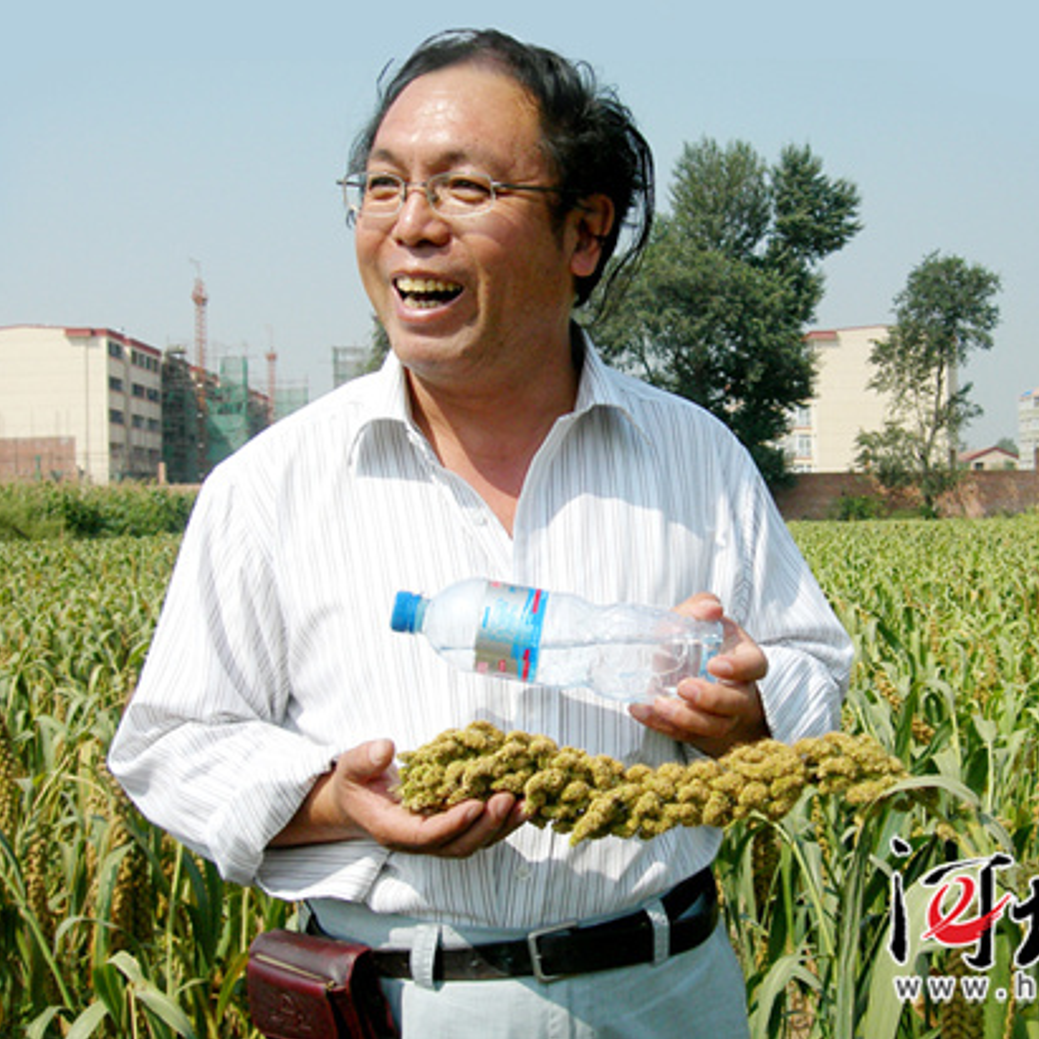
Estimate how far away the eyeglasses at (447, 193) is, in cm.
122.5
